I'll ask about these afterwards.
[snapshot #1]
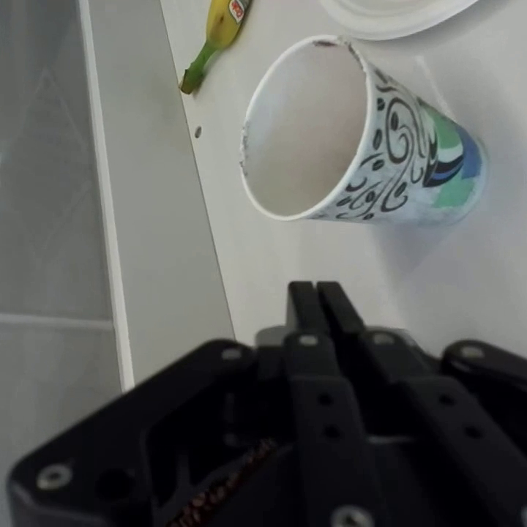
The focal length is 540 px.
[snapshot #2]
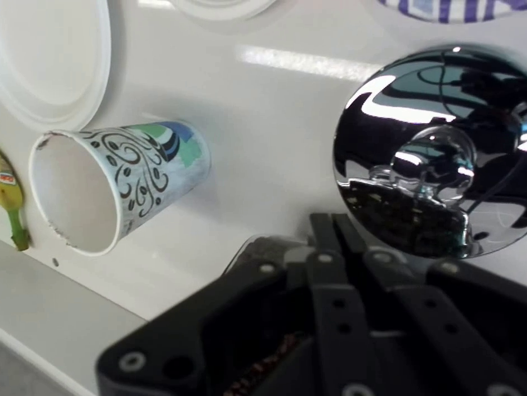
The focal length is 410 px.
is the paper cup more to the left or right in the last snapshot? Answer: left
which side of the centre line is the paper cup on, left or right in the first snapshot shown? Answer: right
